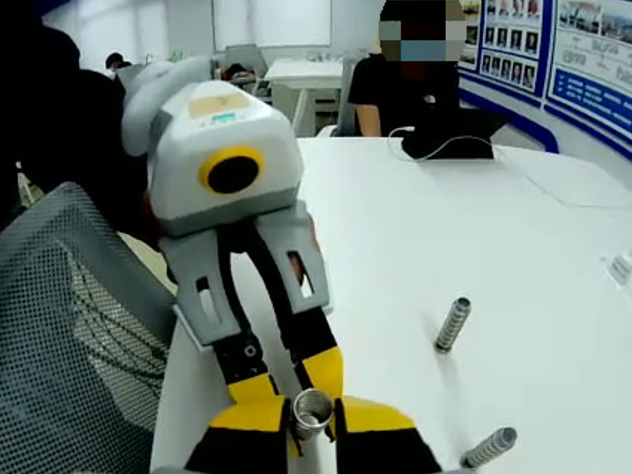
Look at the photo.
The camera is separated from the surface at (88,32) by 121 in.
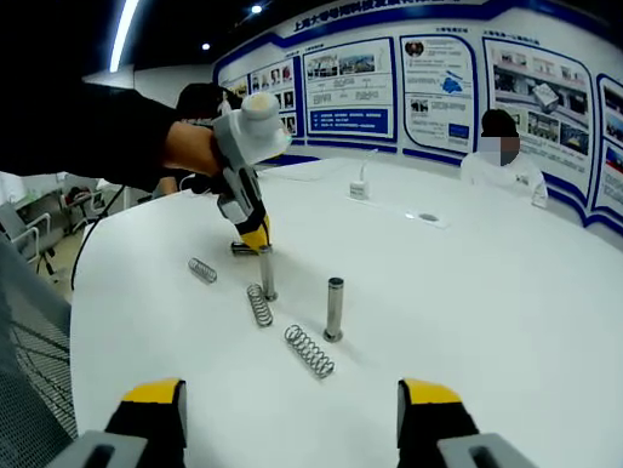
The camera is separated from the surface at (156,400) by 3 in.
